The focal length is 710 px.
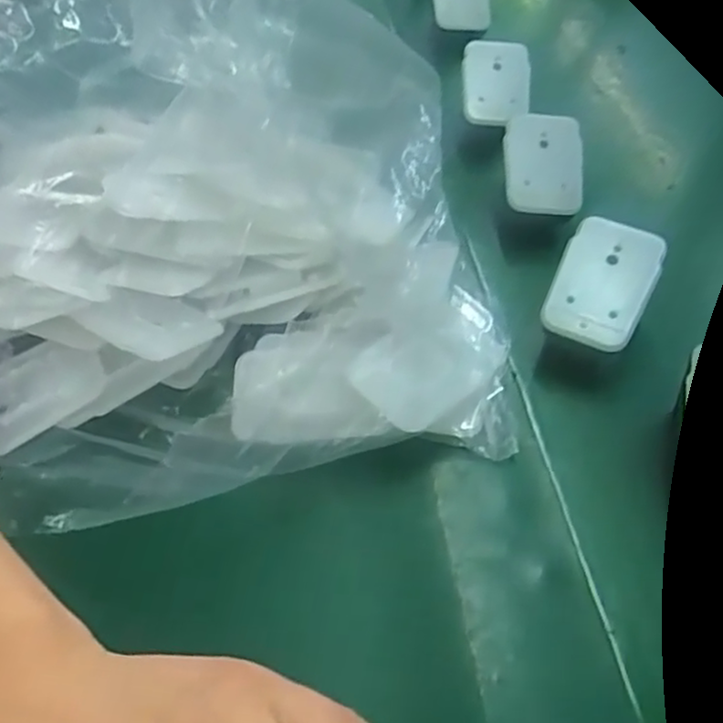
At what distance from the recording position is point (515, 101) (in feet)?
1.445

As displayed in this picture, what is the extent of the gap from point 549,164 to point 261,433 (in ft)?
0.711

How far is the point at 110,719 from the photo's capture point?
0.585 ft

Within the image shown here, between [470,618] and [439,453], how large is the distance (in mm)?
70

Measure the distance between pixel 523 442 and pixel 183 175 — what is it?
7.96 inches

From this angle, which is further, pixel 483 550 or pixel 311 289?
pixel 311 289

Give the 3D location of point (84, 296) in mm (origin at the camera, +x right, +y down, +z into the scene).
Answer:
(-119, -28, 306)

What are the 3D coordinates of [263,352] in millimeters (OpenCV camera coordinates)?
(-44, -4, 319)

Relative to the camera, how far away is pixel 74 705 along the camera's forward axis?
0.180 metres

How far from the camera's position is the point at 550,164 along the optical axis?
0.386 m

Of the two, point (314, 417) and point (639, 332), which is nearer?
point (314, 417)

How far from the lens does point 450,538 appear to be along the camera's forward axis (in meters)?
0.276

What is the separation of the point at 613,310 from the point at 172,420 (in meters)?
0.203

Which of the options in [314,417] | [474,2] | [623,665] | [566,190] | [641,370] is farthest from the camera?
[474,2]

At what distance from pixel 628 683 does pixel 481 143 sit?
307mm

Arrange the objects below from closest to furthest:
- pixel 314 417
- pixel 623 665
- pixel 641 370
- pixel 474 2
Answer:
1. pixel 623 665
2. pixel 314 417
3. pixel 641 370
4. pixel 474 2

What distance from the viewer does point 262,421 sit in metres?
0.299

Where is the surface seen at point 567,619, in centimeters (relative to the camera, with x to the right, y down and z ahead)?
(7.4, 9.3, 25.6)

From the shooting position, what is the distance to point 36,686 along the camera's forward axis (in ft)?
0.597

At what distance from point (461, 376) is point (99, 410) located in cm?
15.6

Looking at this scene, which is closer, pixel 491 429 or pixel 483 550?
pixel 483 550

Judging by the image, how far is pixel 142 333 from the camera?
300 millimetres

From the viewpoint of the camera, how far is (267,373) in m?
0.312
